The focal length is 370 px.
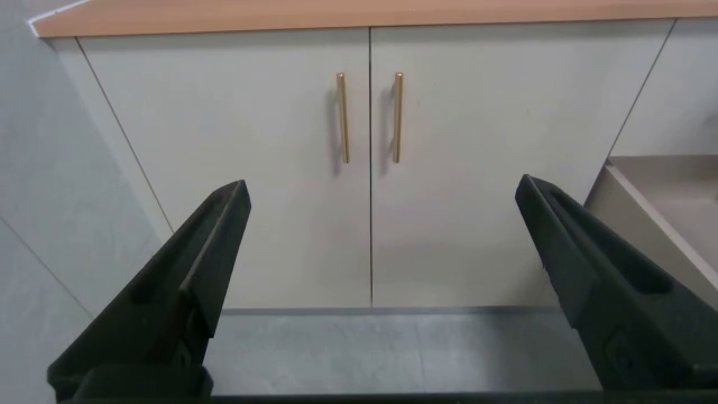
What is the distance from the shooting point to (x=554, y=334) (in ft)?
3.31

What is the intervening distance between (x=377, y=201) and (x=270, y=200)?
0.20 meters

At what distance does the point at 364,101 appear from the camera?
22.42 inches

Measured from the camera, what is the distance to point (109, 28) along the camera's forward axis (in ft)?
1.60

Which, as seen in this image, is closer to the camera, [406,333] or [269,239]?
[269,239]

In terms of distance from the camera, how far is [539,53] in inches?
20.35

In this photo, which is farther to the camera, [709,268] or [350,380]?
[350,380]

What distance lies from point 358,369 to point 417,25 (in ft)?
2.68

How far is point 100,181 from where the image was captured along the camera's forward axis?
601 millimetres

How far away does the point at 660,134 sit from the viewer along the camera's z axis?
614 mm

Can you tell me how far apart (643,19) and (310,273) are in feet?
2.43

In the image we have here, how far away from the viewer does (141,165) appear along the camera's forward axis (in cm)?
64.5

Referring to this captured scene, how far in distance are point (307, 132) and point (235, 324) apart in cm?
68.6

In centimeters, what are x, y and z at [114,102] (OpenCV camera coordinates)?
(-37.9, -16.5, 56.6)

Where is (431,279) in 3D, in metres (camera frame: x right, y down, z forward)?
(0.177, 0.172, 0.882)

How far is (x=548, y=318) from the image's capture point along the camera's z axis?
104.3cm

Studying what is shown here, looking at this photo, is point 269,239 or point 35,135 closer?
point 35,135

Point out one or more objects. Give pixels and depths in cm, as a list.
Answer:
- cabinet doors (281, 168): 65.5 cm
